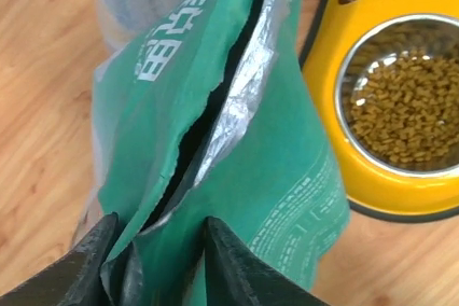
(1) Can you see if the bag near x=213, y=147 is left of the fingertips?
Solution: no
(2) How far ahead of the fingertips is the bag near x=213, y=147, measured along the gripper's pointing direction? [centimeters]
Solution: 0.7 cm
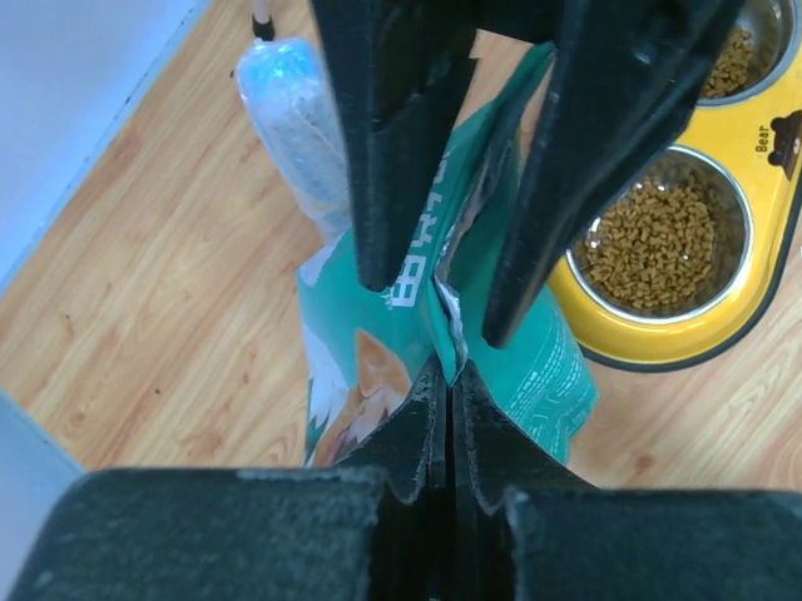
(3) Can you see if the brown pet food near x=728, y=78 is left of the fingertips?
Solution: no
(4) How far ahead of the fingertips is the brown pet food near x=728, y=78, measured along the gripper's pointing direction? [centimeters]
Solution: 34.0 cm
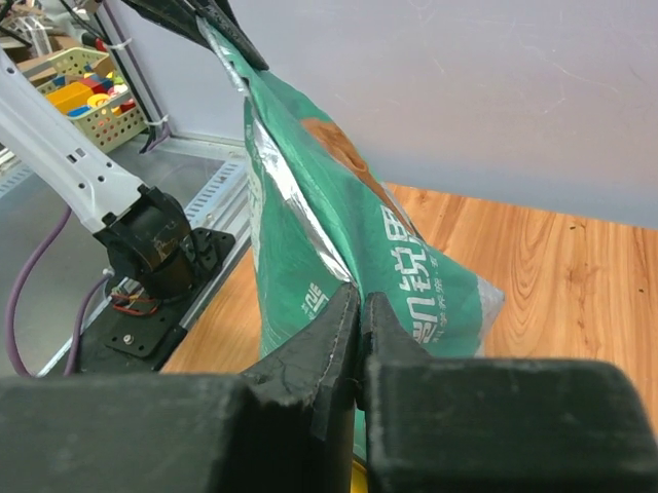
(5) Can you see if the bag near x=335, y=235 is left of the fingertips?
Solution: yes
(6) How far ahead of the fingertips is the bag near x=335, y=235, measured along the gripper's pointing direction? [centimeters]
Solution: 2.2 cm
